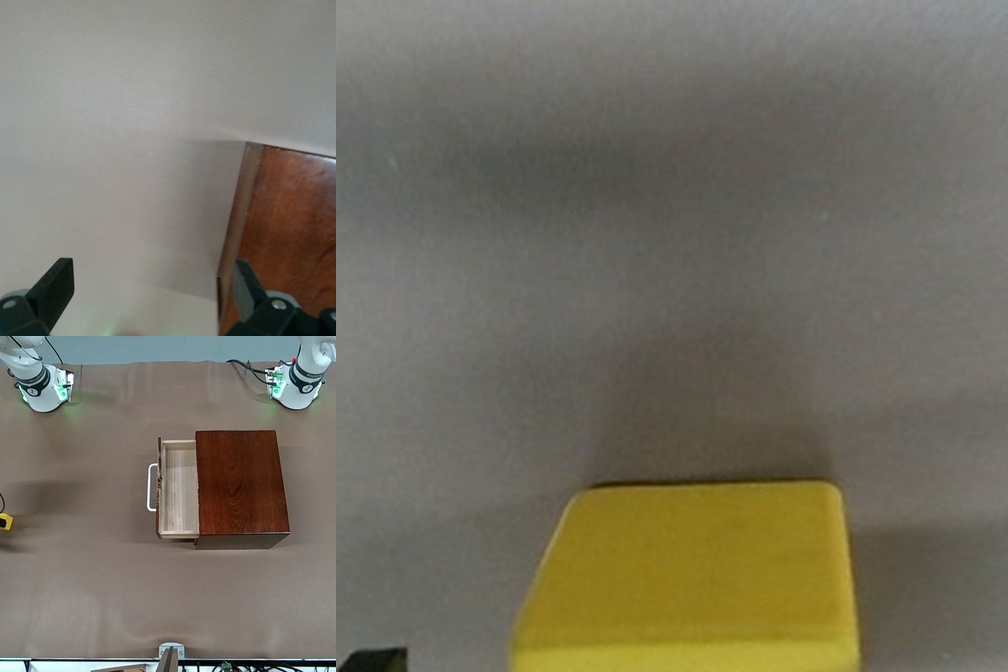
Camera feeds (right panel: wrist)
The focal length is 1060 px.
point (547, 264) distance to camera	18.5cm
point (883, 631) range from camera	20.0cm
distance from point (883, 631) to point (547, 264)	9.3cm
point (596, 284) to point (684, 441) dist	3.2cm
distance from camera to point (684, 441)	19.3cm
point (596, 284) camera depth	18.6cm
